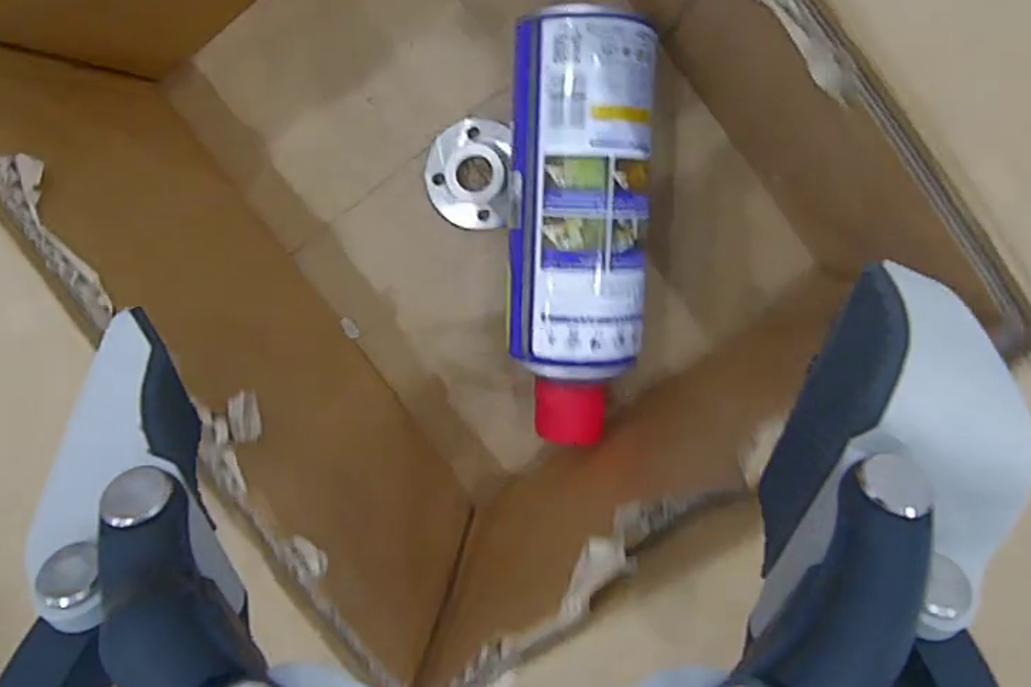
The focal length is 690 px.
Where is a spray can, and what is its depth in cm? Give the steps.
Position in the image: (580, 188)
Edge pixels: (562, 446), (589, 4)
Apparent size = √((589 - 562)² + (446 - 4)²) = 443 px
Actual size ≈ 19.7 cm
Depth = focal length × actual size / apparent size = 690 × 19.7 / 443 = 30.7 cm
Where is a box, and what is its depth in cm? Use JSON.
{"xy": [61, 139], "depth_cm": 26.1}
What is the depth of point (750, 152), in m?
0.335
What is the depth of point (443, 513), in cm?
33.3
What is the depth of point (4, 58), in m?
0.258
